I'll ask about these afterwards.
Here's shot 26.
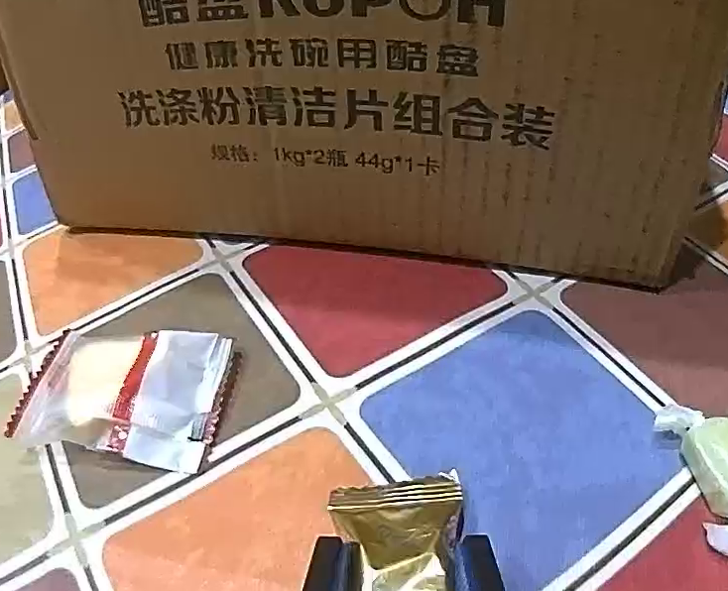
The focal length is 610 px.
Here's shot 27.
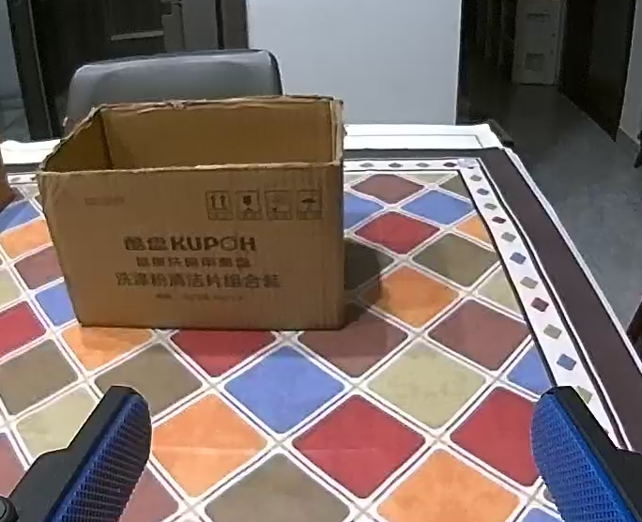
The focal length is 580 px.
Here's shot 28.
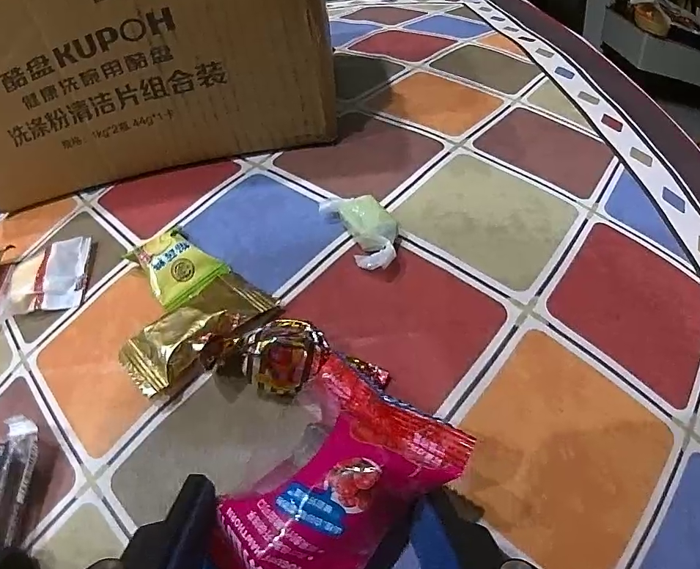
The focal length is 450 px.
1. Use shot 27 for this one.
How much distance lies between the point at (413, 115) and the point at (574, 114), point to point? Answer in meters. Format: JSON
{"result_m": 1.884}
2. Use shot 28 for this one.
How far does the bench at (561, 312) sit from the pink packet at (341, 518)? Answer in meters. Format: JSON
{"result_m": 0.111}
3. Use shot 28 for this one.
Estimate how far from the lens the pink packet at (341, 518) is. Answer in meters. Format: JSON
{"result_m": 0.091}
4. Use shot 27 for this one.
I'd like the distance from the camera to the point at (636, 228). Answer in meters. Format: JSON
{"result_m": 1.960}
